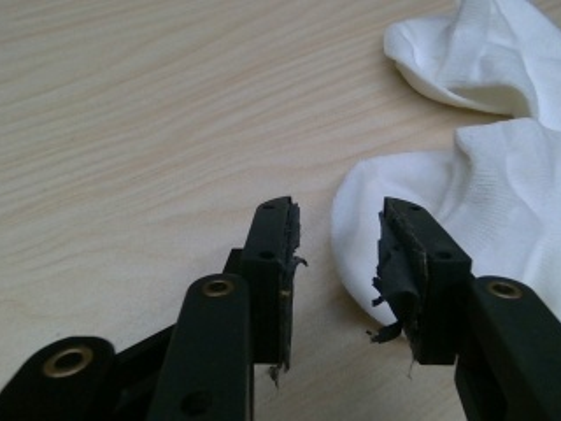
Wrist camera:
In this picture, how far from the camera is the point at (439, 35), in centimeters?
18.6 cm.

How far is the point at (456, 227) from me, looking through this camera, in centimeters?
11.3 cm.

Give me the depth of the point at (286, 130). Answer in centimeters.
17.1 cm.

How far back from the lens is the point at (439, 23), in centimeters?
19.3 cm.

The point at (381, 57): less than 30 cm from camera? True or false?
True.

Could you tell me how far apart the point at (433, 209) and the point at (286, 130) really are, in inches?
2.9 in.

